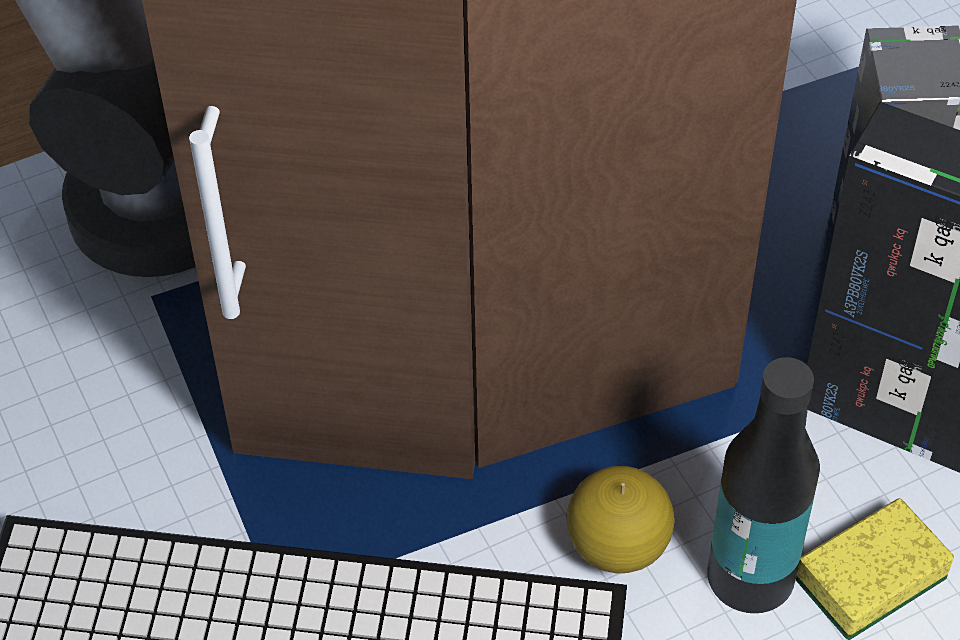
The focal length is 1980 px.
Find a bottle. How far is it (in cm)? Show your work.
Pixel: (766, 495)
Opposite edges: (722, 475), (814, 494)
Apparent size = √((814 - 722)² + (494 - 475)²) = 94 px
Actual size ≈ 5.8 cm
Distance = focal length × actual size / apparent size = 1980 × 5.8 / 94 = 122.2 cm
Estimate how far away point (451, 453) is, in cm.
137.8
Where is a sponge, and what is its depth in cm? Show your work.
Pixel: (874, 568)
Opposite edges: (816, 604), (931, 531)
Apparent size = √((931 - 816)² + (604 - 531)²) = 136 px
Actual size ≈ 9.4 cm
Distance = focal length × actual size / apparent size = 1980 × 9.4 / 136 = 136.9 cm
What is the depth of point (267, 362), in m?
1.322
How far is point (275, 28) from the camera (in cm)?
107.1
